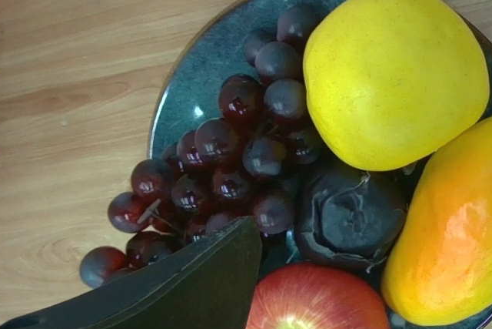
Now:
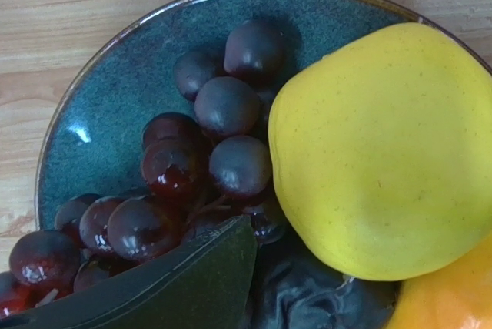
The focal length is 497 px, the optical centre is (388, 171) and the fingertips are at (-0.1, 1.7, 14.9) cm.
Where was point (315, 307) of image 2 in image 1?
[341, 205]
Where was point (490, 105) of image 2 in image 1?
[453, 29]
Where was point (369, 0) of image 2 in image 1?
out of view
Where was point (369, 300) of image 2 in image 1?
[384, 201]
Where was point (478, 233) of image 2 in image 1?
[458, 124]
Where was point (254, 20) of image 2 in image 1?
[297, 5]
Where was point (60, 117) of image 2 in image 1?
[166, 88]
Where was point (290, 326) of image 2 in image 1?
[322, 222]
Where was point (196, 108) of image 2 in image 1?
[256, 64]
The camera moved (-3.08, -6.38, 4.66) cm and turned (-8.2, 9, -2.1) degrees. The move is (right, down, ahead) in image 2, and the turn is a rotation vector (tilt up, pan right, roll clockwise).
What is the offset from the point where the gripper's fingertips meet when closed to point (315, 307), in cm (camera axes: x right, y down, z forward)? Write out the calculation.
Same point in image 1: (341, 205)
Lens distortion: small
With the camera's turn undone = (341, 205) rotated by (8.2, -9, 2.1) degrees = (260, 130)
Shift in y = 130 − 307 = -177 px
Pixels from centre = 130 − 171 = -41 px
Depth = (focal length × move down − pixels from centre × move ahead) ÷ shift = (497 × (-6.38) − (-41) × 4.66) ÷ (-177) = (-3170.86 − (-191.06)) ÷ (-177) = -2979.8 ÷ (-177) = 16.8 cm
Right of the camera = (x − centre x) × depth ÷ focal length = (315 − 388) × 16.8 ÷ 497 = -2.5 cm
Down from the camera = (y − centre y) × depth ÷ focal length = (307 − 171) × 16.8 ÷ 497 = 4.6 cm
Offset = (right, down, depth) − fingertips = (-2.5, 4.6, 16.8) − (-0.1, 1.7, 14.9) = (-2.4, 2.9, 1.9) cm
Between the fingers? no
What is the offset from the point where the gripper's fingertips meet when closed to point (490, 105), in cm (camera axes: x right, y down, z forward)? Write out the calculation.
Same point in image 1: (453, 29)
Lens distortion: small
With the camera's turn undone = (453, 29) rotated by (8.2, -9, 2.1) degrees = (383, -49)
Shift in y = -49 − 105 = -154 px
Pixels from centre = -49 − 171 = -220 px
Depth = (focal length × move down − pixels from centre × move ahead) ÷ shift = (497 × (-6.38) − (-220) × 4.66) ÷ (-154) = (-3170.86 − (-1025.2)) ÷ (-154) = -2145.66 ÷ (-154) = 13.9 cm
Right of the camera = (x − centre x) × depth ÷ focal length = (490 − 388) × 13.9 ÷ 497 = 2.9 cm
Down from the camera = (y − centre y) × depth ÷ focal length = (105 − 171) × 13.9 ÷ 497 = -1.8 cm
Offset = (right, down, depth) − fingertips = (2.9, -1.8, 13.9) − (-0.1, 1.7, 14.9) = (3.0, -3.5, -1.0) cm
Between the fingers? no
